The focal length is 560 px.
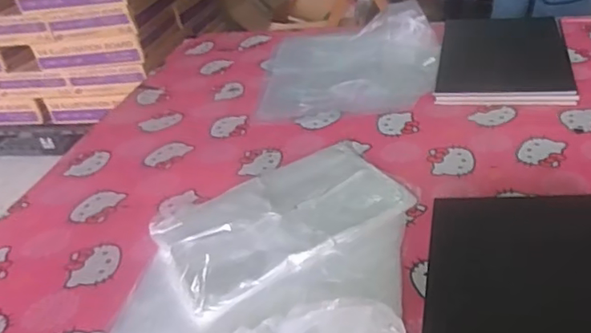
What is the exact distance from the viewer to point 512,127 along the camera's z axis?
36.30 inches

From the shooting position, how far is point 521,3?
6.358 feet

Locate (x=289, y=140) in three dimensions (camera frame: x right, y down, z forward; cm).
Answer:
(-0.8, -4.6, 101.8)

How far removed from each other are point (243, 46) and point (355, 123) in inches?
21.97

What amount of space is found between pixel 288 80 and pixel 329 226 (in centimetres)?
53.8

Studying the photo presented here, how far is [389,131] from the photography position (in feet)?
3.238

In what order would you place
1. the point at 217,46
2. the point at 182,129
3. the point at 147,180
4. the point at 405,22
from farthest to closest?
the point at 217,46
the point at 405,22
the point at 182,129
the point at 147,180

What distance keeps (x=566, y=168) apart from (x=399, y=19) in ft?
2.075

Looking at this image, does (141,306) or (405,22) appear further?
(405,22)

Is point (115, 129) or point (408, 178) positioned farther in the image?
point (115, 129)

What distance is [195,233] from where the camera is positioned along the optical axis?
0.810m

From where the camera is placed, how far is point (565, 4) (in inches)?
72.86

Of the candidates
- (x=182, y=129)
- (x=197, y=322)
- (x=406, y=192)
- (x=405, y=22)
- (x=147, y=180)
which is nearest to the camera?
(x=197, y=322)

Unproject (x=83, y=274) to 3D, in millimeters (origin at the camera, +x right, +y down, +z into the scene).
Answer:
(-283, 147, 816)

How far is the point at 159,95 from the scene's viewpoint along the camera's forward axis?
1304 millimetres

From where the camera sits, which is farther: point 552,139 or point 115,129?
point 115,129

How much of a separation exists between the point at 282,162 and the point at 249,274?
0.880ft

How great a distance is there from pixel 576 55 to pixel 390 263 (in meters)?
0.723

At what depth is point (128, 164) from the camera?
1.064 m

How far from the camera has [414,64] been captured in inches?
46.59

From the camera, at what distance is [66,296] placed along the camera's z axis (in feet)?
2.595

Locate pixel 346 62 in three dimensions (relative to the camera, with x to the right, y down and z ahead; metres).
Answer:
(0.117, -0.231, 1.235)

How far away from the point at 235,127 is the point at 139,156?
179mm
